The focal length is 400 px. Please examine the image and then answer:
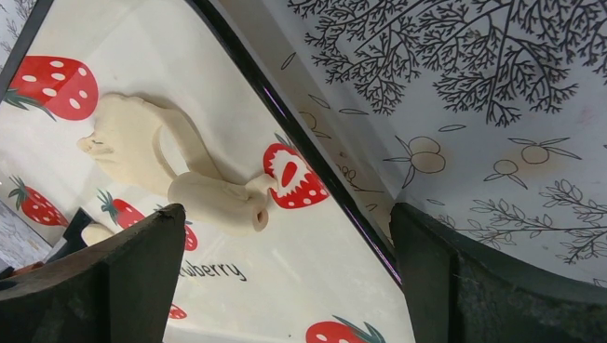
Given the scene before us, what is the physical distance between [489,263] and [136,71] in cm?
14.2

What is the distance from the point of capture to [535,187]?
0.12 m

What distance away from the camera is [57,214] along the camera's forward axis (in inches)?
13.17

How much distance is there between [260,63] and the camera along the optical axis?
0.13 m

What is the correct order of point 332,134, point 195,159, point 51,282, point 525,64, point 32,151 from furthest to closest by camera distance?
point 32,151 > point 195,159 > point 332,134 > point 525,64 > point 51,282

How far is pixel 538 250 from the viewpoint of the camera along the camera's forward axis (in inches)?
5.29

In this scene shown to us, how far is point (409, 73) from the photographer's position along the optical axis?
0.11 meters

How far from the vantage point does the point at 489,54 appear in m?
0.10

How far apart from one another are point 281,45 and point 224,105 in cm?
3.6

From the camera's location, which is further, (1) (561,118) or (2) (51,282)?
(1) (561,118)

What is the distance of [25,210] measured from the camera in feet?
1.19

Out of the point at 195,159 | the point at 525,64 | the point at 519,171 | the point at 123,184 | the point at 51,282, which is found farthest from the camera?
the point at 123,184

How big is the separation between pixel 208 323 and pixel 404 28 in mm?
304

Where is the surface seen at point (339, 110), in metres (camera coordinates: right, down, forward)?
(0.012, -0.020, 0.132)

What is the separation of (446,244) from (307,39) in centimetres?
7.0

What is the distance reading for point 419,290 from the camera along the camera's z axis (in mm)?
118

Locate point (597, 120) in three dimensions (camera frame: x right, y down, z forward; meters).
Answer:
(0.071, -0.012, 0.099)

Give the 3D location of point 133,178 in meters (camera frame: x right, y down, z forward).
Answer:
(-0.090, 0.004, 0.210)

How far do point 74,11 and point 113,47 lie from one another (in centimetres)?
1.9

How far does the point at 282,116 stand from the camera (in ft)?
0.45

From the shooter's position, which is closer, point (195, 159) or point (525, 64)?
point (525, 64)

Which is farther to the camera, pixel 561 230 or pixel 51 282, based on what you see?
pixel 561 230
